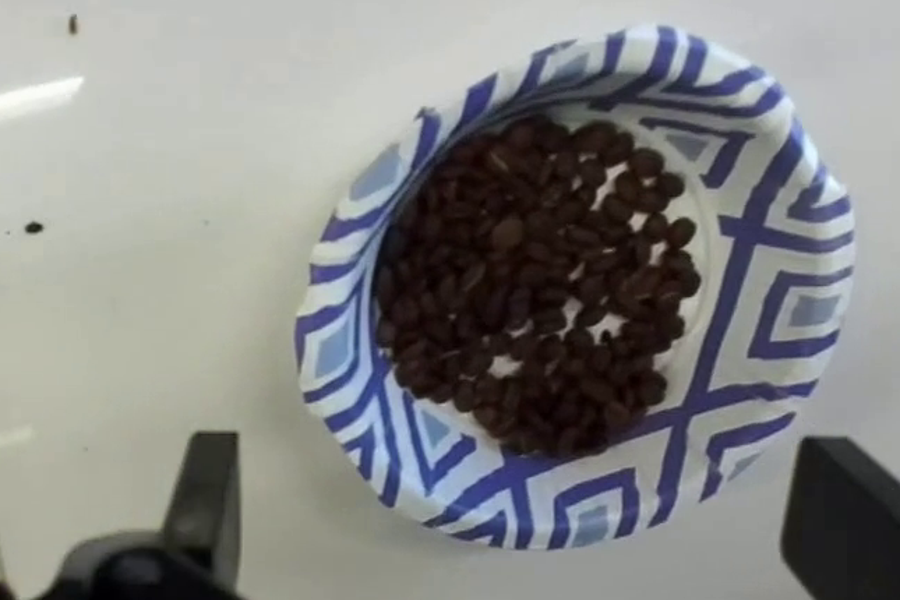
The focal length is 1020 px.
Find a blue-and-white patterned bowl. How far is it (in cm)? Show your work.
Location: (649, 78)
Opposite edges: (337, 441), (817, 153)
Span in the image = √((817 - 337)² + (441 - 153)²) = 560 px
Actual span ≈ 14.2 cm
Depth = focal length × actual span / span in the image = 1020 × 14.2 / 560 = 25.9 cm
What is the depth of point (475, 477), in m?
0.306
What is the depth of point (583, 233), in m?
0.290
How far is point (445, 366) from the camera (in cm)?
30.7
